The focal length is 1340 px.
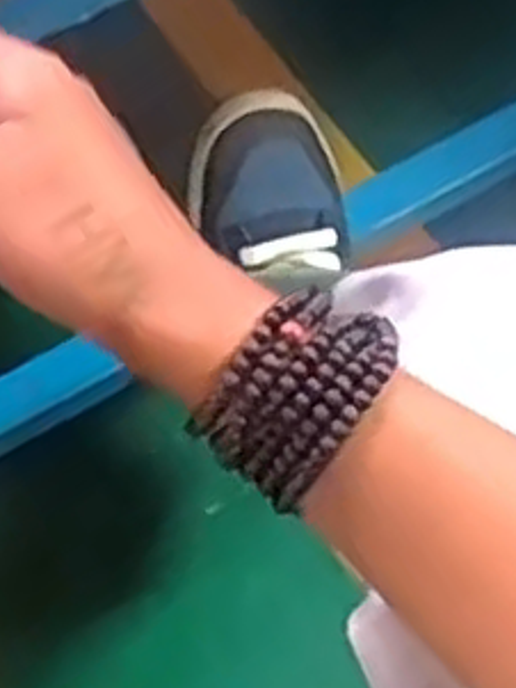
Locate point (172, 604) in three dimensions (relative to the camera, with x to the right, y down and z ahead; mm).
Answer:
(-74, 218, 1166)

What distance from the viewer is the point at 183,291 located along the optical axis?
391 millimetres

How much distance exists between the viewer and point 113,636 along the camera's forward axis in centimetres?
115.6

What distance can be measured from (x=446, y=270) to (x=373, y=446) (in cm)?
13.6

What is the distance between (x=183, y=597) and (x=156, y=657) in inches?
2.08

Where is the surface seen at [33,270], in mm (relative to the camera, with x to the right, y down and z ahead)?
(-66, -21, 392)

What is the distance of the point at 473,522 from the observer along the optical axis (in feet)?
1.25

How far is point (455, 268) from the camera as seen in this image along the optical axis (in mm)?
499

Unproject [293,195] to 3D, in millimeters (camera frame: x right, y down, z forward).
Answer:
(23, -97, 876)

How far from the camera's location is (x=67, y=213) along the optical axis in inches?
15.53

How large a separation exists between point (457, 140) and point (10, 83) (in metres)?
0.97

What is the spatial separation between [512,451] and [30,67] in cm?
18.9

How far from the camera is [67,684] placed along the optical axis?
113.7 centimetres

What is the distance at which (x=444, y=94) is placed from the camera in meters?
1.47

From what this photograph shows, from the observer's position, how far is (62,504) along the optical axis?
116.4cm

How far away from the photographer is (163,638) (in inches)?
45.61

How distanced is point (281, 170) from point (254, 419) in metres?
0.51

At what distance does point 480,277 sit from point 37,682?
755 mm
